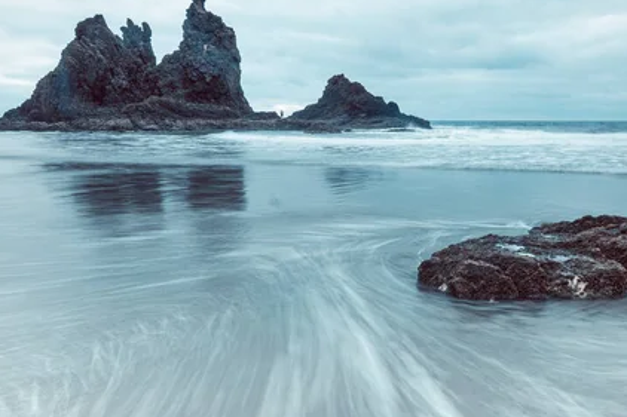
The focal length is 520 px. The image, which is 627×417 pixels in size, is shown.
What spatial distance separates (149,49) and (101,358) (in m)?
80.7

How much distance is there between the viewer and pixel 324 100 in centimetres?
7343

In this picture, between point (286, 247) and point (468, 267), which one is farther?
point (286, 247)

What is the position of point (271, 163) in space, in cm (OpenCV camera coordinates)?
(-158, -169, 2022)

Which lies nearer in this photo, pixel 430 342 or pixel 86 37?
pixel 430 342

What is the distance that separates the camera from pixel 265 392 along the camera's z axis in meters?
3.10

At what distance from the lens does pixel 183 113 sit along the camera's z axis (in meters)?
63.8

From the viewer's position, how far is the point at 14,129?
208 feet

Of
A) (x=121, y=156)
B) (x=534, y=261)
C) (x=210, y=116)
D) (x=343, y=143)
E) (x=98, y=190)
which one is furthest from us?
(x=210, y=116)

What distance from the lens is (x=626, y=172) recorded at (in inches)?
597

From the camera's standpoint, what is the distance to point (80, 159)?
22.2 meters

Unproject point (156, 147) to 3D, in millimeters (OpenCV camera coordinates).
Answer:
(-8410, -3277, 29292)

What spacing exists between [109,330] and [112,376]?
0.86 meters

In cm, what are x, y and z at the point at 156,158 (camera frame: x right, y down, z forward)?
(-648, -209, 2256)

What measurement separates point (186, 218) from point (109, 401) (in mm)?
6067

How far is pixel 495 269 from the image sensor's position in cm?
455

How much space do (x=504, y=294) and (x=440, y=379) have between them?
1.51 metres

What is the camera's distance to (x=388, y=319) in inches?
170

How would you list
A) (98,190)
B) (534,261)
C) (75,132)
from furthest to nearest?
1. (75,132)
2. (98,190)
3. (534,261)

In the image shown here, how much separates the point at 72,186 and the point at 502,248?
11.5m

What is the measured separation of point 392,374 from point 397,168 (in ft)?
49.3

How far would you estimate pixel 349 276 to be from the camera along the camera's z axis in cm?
569
